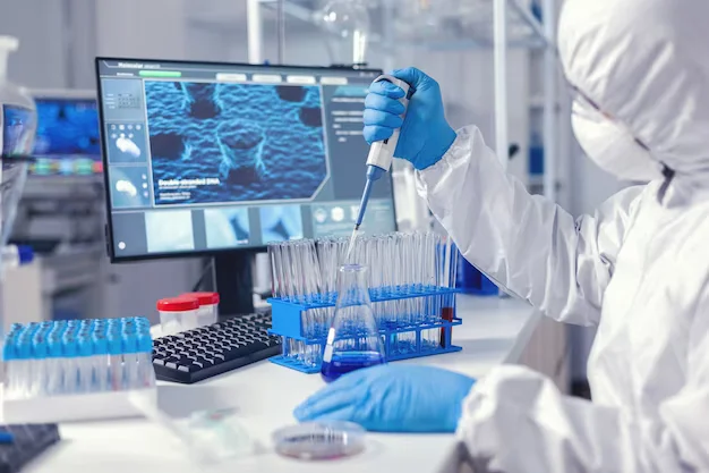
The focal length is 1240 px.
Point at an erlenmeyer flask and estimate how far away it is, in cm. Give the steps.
Location: (351, 327)
Endpoints: (348, 372), (357, 264)
Apparent span = sqrt((357 - 348)**2 + (372 - 264)**2) = 108 px
Real span ~ 13.1 cm
Depth = focal length * real span / apparent span = 1240 * 13.1 / 108 = 150.4 cm
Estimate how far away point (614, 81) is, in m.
1.38
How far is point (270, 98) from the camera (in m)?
1.93
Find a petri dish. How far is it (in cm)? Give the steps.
Location: (319, 440)
Endpoints: (273, 442), (364, 439)
Apparent span = sqrt((364 - 273)**2 + (442 - 439)**2) = 91 px
Real span ~ 9.3 cm
Depth = focal length * real span / apparent span = 1240 * 9.3 / 91 = 126.7 cm
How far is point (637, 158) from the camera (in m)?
1.46
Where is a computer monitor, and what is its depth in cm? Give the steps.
Location: (232, 155)
Endpoints: (103, 155), (389, 178)
Apparent span = sqrt((389 - 103)**2 + (178 - 155)**2) = 287 px
Real span ~ 43.7 cm
Depth = focal length * real span / apparent span = 1240 * 43.7 / 287 = 188.8 cm
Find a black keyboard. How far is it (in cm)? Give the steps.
Location: (214, 348)
Endpoints: (153, 364), (280, 337)
Apparent span = sqrt((280 - 153)**2 + (364 - 337)**2) = 130 px
Real span ~ 16.9 cm
Depth = focal length * real span / apparent span = 1240 * 16.9 / 130 = 161.2 cm
